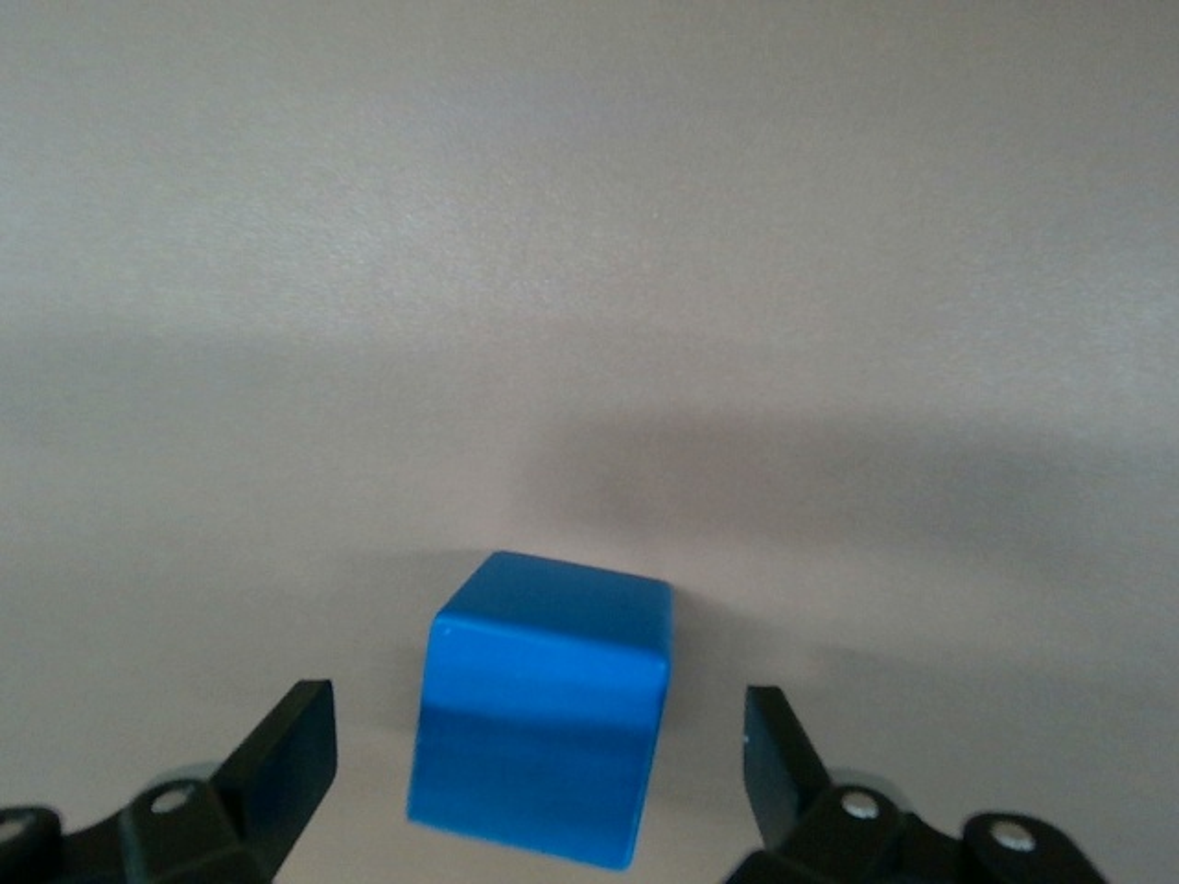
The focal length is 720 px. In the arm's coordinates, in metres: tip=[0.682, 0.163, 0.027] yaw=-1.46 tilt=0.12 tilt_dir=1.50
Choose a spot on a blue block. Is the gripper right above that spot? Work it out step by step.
Blue block: at (549, 652)
Where the gripper would land: (547, 704)
Gap right in the picture ~ 0.005 m
Gap up in the picture ~ 0.021 m
Picture right, in the arm's axes = (cos(yaw), sin(yaw)) = (cos(-1.46), sin(-1.46)) = (0.111, -0.994)
Picture up, in the arm's axes = (-sin(yaw), cos(yaw)) = (0.994, 0.111)
Move = gap right * picture right + gap up * picture up = 0.005 * (0.111, -0.994) + 0.021 * (0.994, 0.111) = (0.021, -0.003) m
Goal = tip + move = (0.682, 0.163) + (0.021, -0.003) = (0.703, 0.160) m
Length of the move = sqrt(0.021**2 + (-0.003)**2) = 0.021 m
Lined up (within 0.02 m)? 0.021 >= 0.02, so no
